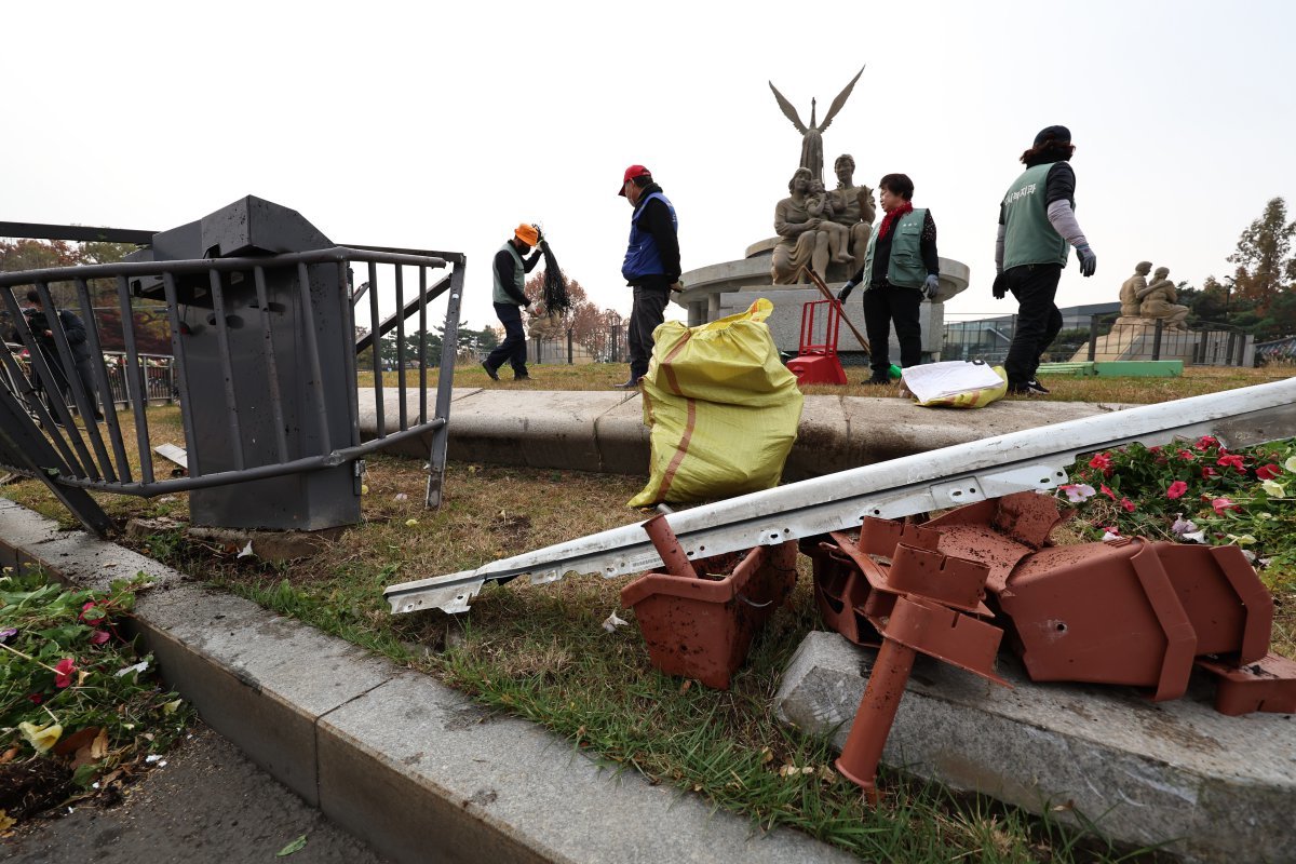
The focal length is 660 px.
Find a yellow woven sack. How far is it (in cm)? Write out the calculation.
Location: (717, 409)
Edges: (693, 500), (753, 304)
Span in pixels = sqrt((753 - 693)^2 + (500 - 304)^2) = 205 px
Physical span ≈ 87.2 cm
Depth = focal length * physical span / span in pixels = 660 * 87.2 / 205 = 280.7 cm
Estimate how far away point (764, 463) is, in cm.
275.8
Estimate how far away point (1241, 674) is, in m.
1.396
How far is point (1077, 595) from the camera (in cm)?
143.4
